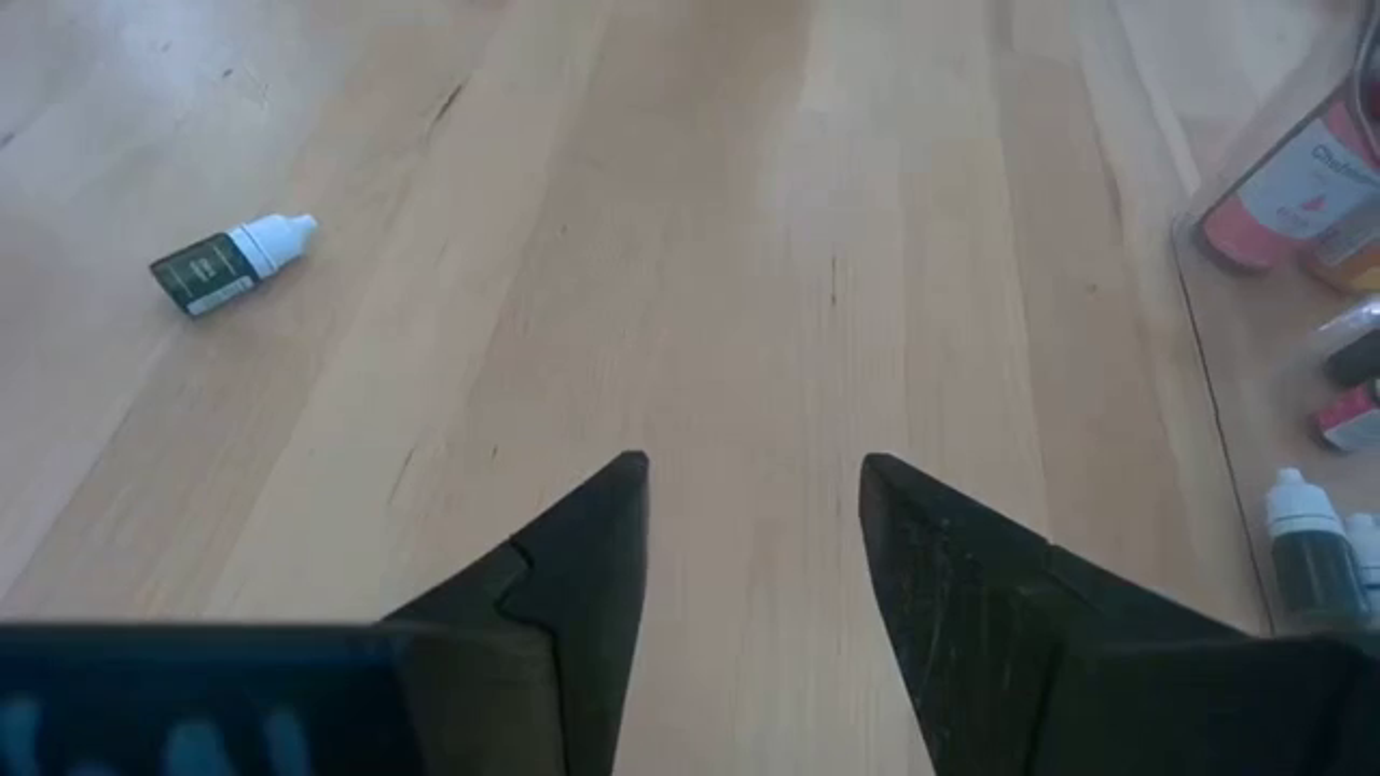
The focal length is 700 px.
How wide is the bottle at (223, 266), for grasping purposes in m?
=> 0.017 meters
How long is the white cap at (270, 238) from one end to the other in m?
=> 0.022 meters
